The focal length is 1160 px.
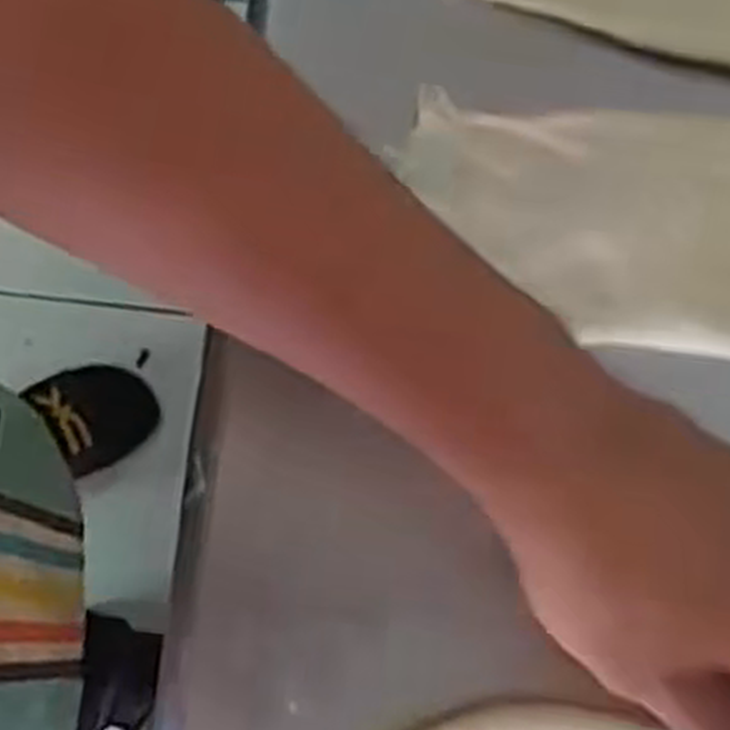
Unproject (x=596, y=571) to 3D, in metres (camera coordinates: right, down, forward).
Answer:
(0.057, 0.051, 0.288)

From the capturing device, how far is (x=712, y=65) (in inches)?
16.65

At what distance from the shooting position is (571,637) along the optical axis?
304mm

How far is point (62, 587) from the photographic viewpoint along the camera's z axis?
0.695 meters

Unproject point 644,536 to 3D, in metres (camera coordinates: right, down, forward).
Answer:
(0.068, 0.042, 0.284)

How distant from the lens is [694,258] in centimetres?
39.6

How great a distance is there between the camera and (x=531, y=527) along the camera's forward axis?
0.953 feet

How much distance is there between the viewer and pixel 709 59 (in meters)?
0.421

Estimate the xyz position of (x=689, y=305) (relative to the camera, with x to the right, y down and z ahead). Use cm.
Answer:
(11.0, -2.0, 39.2)

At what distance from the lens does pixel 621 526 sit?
0.933ft

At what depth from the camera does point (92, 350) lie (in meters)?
1.341

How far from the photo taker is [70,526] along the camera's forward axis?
72.5 centimetres
